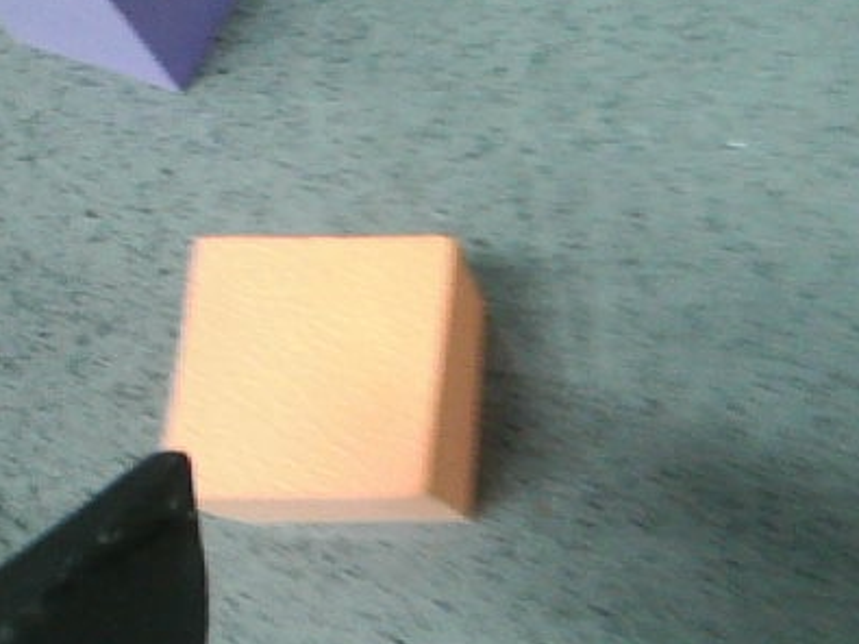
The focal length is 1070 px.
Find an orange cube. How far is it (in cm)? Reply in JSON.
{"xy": [325, 370], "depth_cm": 23.6}
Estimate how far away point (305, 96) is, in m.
0.33
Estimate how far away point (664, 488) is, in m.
0.28
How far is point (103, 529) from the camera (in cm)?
9.4
